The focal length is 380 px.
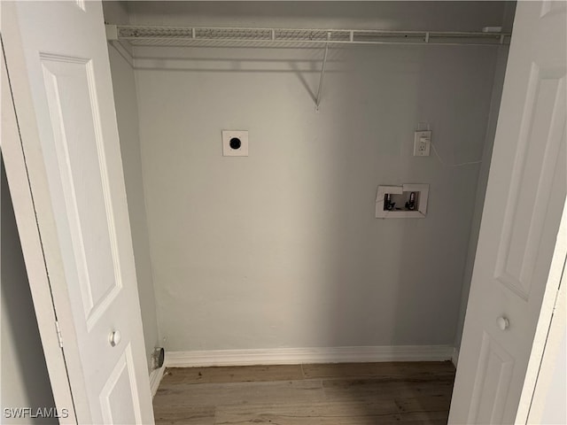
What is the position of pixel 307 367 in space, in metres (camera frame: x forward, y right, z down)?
(2.24, 0.14, 0.92)

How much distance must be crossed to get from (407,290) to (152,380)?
1.48m

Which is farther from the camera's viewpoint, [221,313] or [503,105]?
[221,313]

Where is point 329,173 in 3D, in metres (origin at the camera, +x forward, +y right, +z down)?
(1.93, 0.23, -0.20)

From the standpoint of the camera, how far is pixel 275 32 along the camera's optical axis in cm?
170

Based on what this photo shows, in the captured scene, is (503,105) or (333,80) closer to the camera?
(503,105)

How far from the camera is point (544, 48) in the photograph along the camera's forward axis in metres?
0.92

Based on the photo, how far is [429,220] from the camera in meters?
2.04

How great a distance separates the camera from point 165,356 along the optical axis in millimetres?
2223

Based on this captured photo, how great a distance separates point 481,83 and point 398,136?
1.52 feet

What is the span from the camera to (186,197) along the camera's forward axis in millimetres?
1940

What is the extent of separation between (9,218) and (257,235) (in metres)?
1.27

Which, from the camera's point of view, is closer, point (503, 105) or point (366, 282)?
point (503, 105)

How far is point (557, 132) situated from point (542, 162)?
0.25 feet

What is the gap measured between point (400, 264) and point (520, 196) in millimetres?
1150

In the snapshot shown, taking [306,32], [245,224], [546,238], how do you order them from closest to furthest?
1. [546,238]
2. [306,32]
3. [245,224]

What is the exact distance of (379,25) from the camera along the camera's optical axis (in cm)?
176

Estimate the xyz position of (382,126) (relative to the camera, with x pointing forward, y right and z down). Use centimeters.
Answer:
(188, 49, -43)

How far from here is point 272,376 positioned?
2168mm

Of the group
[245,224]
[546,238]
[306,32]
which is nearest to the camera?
[546,238]

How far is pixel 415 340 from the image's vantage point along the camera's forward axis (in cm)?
229

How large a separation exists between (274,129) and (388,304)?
3.90ft

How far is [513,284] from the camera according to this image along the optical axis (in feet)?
3.42
